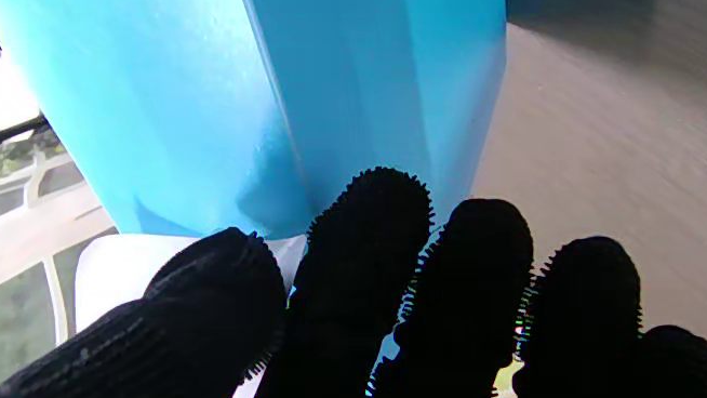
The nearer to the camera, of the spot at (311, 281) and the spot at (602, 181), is the spot at (311, 281).
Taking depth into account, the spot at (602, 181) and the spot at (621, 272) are 261 mm apart.
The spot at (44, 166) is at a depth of 815 mm.
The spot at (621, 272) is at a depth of 111 mm.
